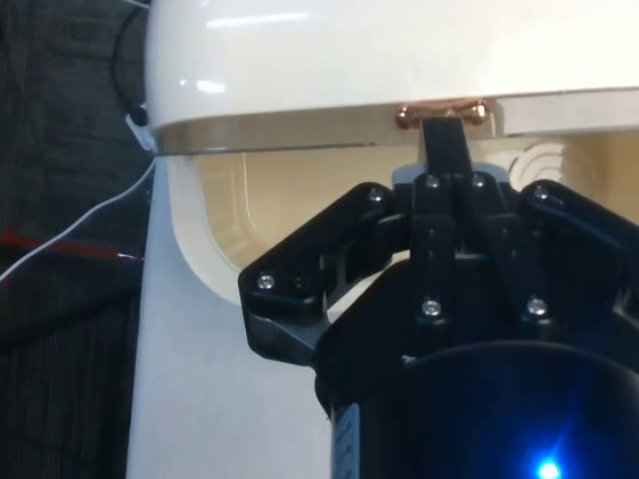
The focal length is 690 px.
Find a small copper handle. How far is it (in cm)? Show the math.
Pixel: (473, 112)
Endpoints: (395, 116), (489, 111)
Apparent span = √((489 − 395)² + (116 − 111)²) = 94 px
True span ≈ 4.4 cm
Distance = focal length × true span ÷ apparent span = 690 × 4.4 ÷ 94 = 32.3 cm
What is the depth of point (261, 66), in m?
0.333
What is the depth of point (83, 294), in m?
1.481
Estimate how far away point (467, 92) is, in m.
0.320
